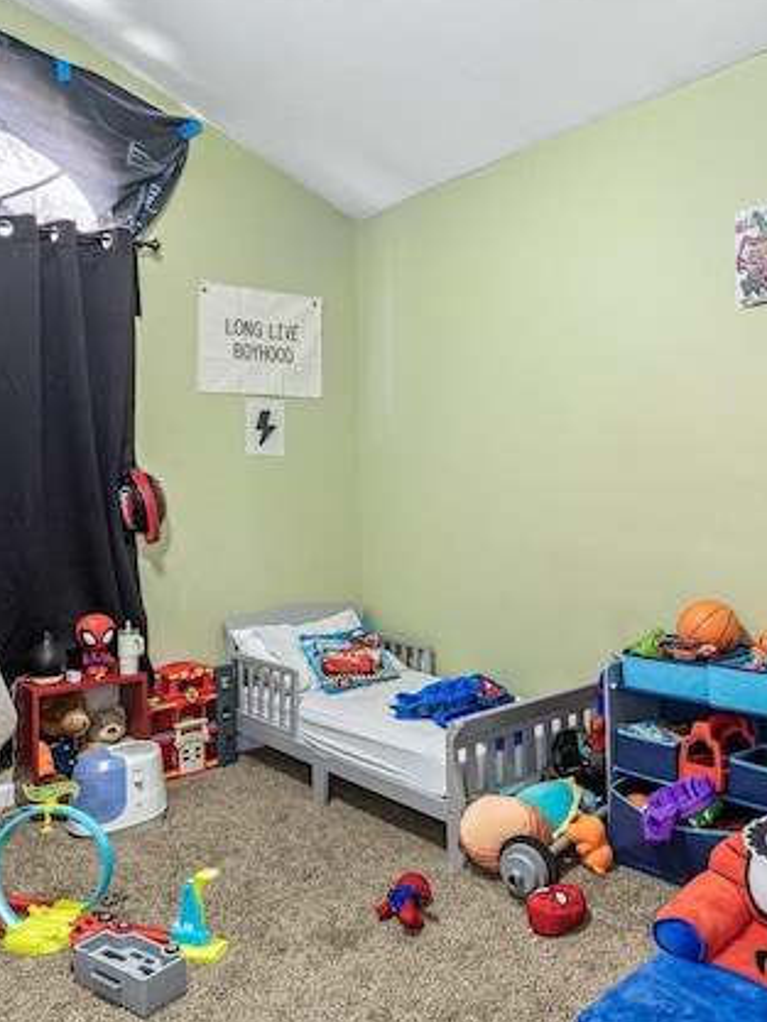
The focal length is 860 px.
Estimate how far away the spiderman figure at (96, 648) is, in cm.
328.7
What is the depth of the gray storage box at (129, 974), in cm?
199.2
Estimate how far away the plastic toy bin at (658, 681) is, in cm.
258.6
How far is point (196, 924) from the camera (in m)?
2.20
